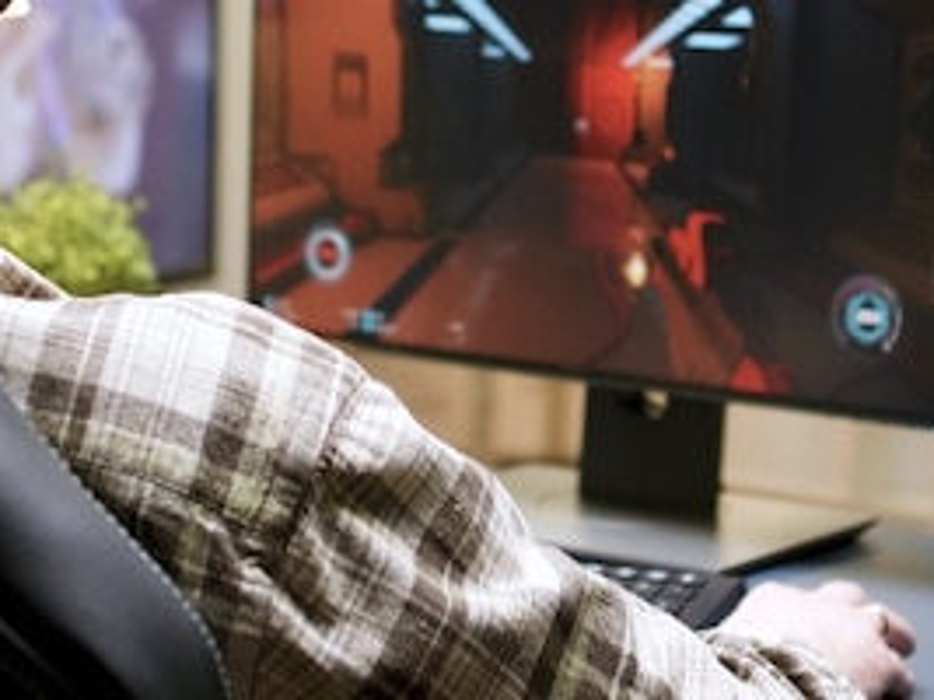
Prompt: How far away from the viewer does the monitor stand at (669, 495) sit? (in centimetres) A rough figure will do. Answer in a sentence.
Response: From the viewpoint of this photo, the monitor stand at (669, 495) is 282 centimetres away.

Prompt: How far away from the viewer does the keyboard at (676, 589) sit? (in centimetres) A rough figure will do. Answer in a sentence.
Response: From the viewpoint of this photo, the keyboard at (676, 589) is 251 centimetres away.

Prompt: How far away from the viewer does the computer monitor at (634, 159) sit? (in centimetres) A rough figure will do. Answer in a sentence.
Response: From the viewpoint of this photo, the computer monitor at (634, 159) is 278 centimetres away.

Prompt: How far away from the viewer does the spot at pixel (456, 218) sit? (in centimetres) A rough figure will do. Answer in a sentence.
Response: From the viewpoint of this photo, the spot at pixel (456, 218) is 286 centimetres away.

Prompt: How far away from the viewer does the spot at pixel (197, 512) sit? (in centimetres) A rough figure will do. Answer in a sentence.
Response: From the viewpoint of this photo, the spot at pixel (197, 512) is 179 centimetres away.

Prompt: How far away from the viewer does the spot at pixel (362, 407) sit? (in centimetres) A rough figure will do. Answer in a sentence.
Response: From the viewpoint of this photo, the spot at pixel (362, 407) is 183 centimetres away.

